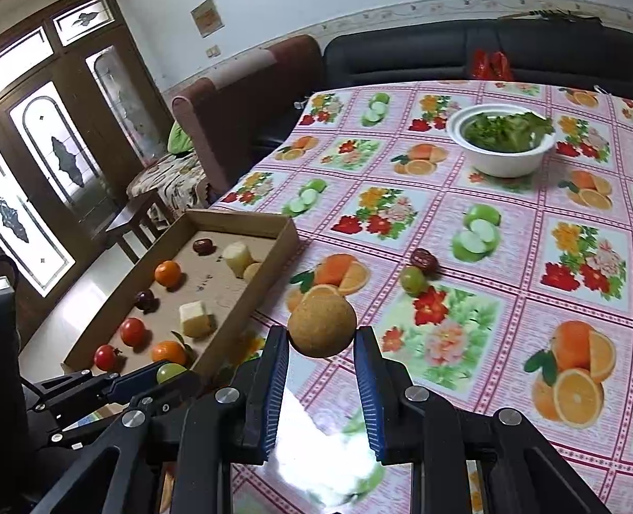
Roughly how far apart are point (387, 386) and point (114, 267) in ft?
9.487

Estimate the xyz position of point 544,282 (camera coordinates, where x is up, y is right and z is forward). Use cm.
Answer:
(-2.3, 20.6, 23.1)

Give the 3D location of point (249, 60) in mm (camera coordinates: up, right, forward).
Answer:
(1016, -351, 1383)

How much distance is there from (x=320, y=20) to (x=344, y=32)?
18.9 cm

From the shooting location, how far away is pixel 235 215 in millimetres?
409

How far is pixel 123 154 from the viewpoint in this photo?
268.7 cm

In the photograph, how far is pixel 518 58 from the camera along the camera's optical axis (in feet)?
3.019

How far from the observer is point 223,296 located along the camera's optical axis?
1.144ft

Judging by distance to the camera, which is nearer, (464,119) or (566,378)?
(566,378)

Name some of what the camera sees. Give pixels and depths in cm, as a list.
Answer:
- armchair [234, 106]: 137.2 cm
- tray [280, 239]: 34.5 cm
- round tan fruit [322, 324]: 11.7 cm
- loose green grape [412, 279]: 27.1 cm

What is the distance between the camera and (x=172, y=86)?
2.740 m

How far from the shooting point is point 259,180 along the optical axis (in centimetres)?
54.0

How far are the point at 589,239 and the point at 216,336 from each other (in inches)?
14.99

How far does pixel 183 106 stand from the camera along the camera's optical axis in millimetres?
1239

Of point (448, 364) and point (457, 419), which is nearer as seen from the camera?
point (457, 419)

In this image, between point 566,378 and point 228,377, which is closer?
point 566,378

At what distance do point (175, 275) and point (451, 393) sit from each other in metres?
0.340

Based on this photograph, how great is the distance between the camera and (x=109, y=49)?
7.147 ft
